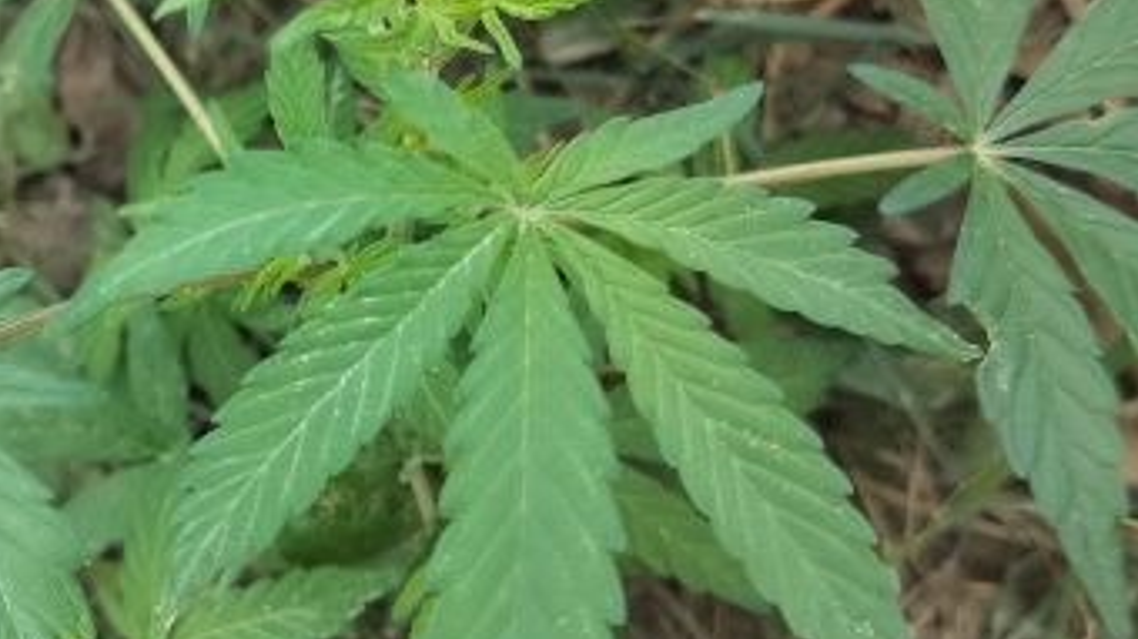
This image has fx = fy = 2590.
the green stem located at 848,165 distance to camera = 38.6 cm
